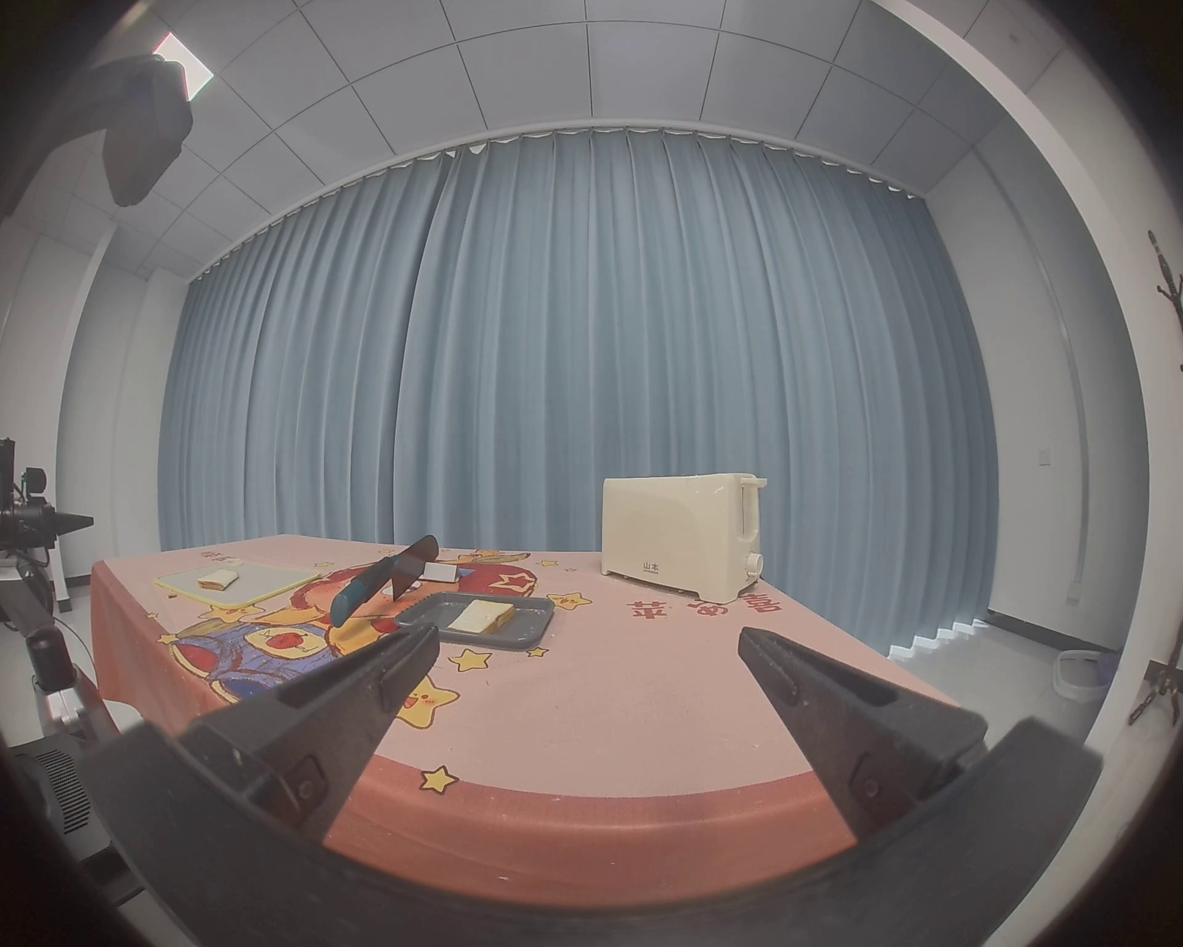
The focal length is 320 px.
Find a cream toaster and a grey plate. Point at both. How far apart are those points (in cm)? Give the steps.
Cream toaster: pixel (687, 534), depth ≈ 39.8 cm
Grey plate: pixel (524, 629), depth ≈ 30.0 cm
Gap in the image plane ≈ 20.4 cm
Depth gap = 39.8 - 30.0 = 9.8 cm
Total distance = sqrt(gap in the image plane^2 + depth gap^2) = sqrt(20.4^2 + 9.8^2) = 22.6 cm
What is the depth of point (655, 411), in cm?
118.4
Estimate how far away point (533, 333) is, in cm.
122.6
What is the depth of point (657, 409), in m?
1.186
